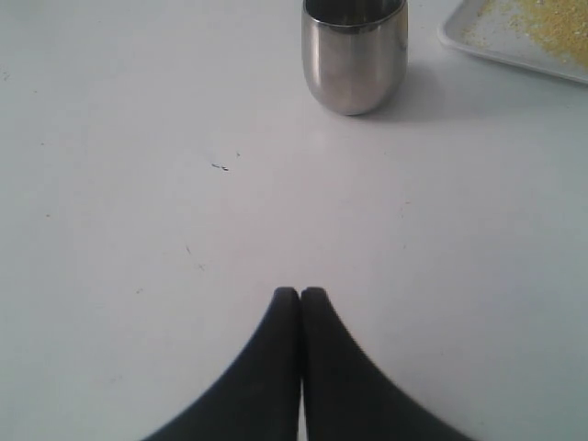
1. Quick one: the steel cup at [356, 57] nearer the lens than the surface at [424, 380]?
no
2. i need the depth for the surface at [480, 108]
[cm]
33.5
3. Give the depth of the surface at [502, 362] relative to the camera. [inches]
8.3
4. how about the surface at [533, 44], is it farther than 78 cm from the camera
no
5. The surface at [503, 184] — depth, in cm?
28.5
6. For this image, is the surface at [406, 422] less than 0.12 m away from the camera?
yes
